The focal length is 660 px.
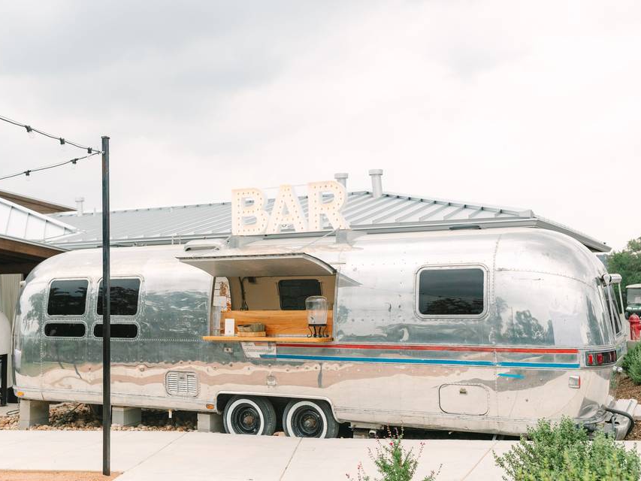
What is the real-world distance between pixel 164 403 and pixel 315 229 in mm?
3273

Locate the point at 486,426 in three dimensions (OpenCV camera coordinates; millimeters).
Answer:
(1875, 2100, 7428)

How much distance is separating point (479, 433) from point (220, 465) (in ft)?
10.1

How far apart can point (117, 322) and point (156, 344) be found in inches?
31.3

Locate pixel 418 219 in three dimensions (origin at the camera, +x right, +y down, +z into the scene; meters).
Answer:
(1.71, -0.37, 11.40)

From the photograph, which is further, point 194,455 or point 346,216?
point 346,216

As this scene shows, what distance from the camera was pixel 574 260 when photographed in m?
7.49

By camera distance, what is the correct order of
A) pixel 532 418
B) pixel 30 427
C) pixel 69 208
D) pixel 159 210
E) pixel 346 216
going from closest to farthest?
pixel 532 418 < pixel 30 427 < pixel 346 216 < pixel 159 210 < pixel 69 208

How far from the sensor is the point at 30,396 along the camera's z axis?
10.3 metres

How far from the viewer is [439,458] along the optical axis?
6986mm

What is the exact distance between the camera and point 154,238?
1334cm

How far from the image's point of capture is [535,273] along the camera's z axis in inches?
292

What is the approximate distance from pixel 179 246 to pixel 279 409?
9.42 ft

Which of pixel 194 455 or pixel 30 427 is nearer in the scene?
pixel 194 455

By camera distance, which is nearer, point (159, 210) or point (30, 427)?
point (30, 427)

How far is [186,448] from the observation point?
7.99 metres

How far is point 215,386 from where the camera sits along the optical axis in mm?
8958

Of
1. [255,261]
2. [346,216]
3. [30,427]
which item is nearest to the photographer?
[255,261]

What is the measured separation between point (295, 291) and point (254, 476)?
3.22 meters

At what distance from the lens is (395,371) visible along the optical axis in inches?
310

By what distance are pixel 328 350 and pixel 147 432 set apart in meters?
2.94

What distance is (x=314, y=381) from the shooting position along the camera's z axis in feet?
27.3

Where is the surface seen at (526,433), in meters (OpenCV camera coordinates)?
(2.27, 2.13, 7.26)
